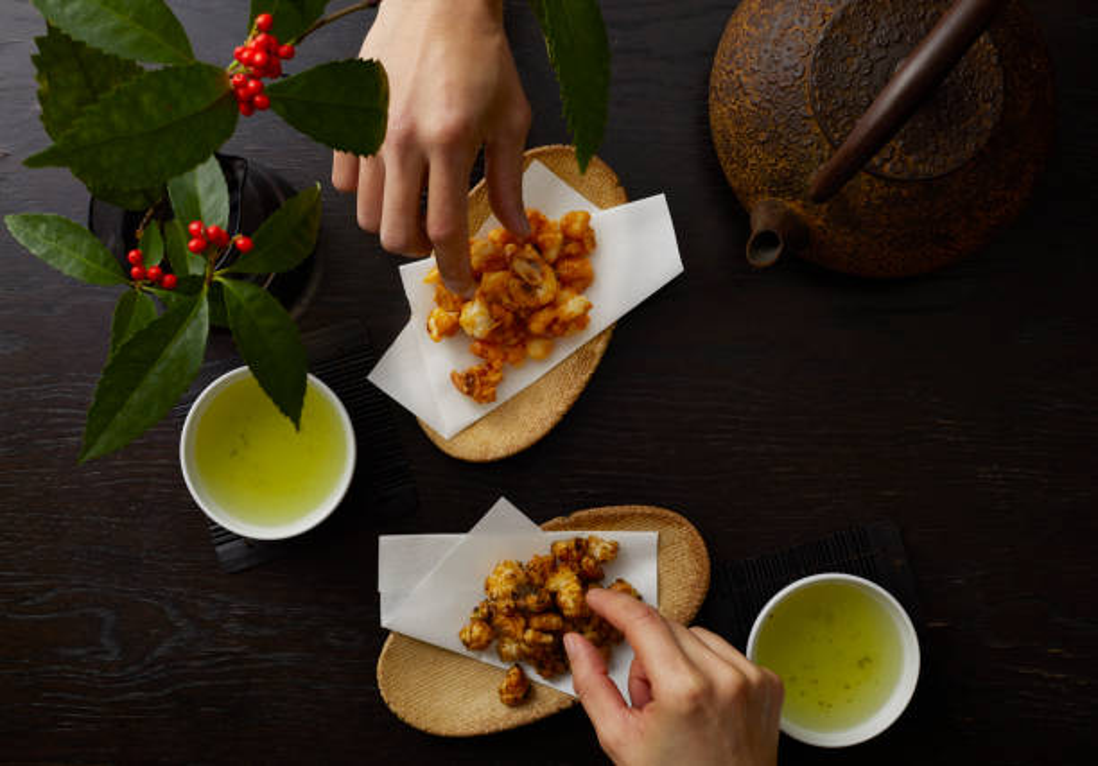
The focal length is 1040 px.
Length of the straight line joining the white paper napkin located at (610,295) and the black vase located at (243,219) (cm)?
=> 19.2
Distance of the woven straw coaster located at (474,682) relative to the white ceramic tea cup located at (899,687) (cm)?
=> 21.7
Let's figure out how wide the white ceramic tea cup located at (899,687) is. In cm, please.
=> 8.4
